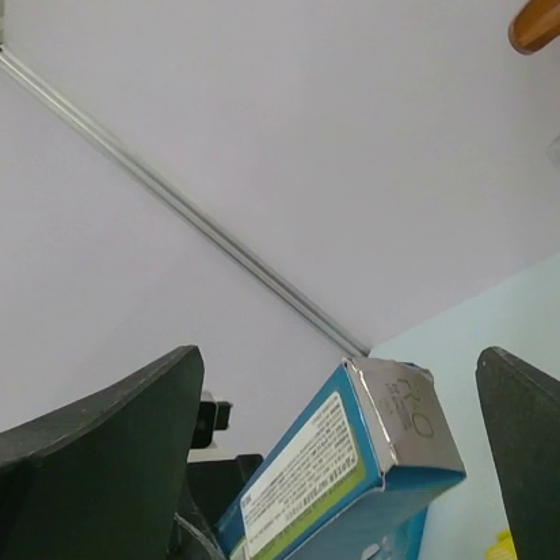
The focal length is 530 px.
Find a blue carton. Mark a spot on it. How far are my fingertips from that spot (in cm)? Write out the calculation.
Where the fingertips would meet: at (338, 360), depth ≈ 14.9 cm
Blue carton: at (365, 458), depth ≈ 18.1 cm
Ahead = object depth - fingertip depth = 18.1 - 14.9 = 3.2 cm
Right of the fingertips ≈ 0.9 cm
Down from the fingertips ≈ 3.7 cm
Distance = √(ahead² + right² + down²) = √(3.2² + 0.9² + 3.7²) = 5.0 cm
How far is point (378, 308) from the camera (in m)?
1.062
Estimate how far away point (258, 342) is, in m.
1.069
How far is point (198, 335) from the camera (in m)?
1.002
